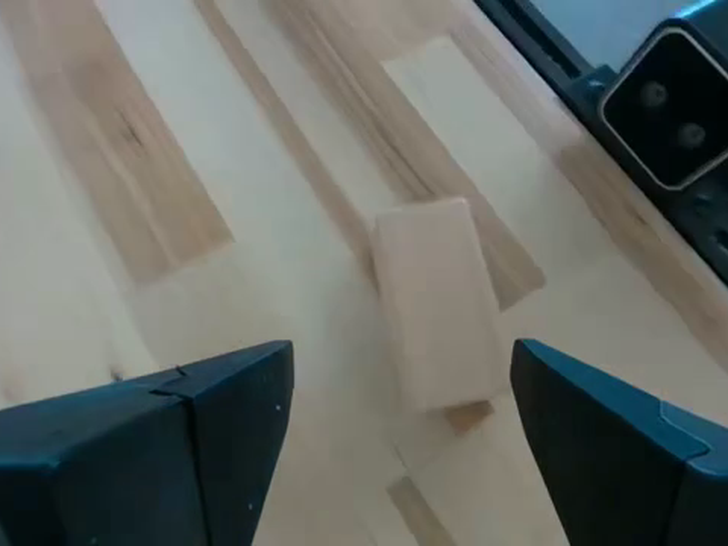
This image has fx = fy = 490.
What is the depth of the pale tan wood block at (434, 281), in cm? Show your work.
True span ≈ 6.2 cm
Edge pixels: (416, 204), (464, 406)
Span in pixels = √((464 - 416)² + (406 - 204)²) = 208 px
Depth = focal length × true span / span in pixels = 490 × 6.2 / 208 = 14.6 cm
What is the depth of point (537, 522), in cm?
15.0
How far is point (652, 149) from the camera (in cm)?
17.4
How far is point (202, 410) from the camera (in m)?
0.064
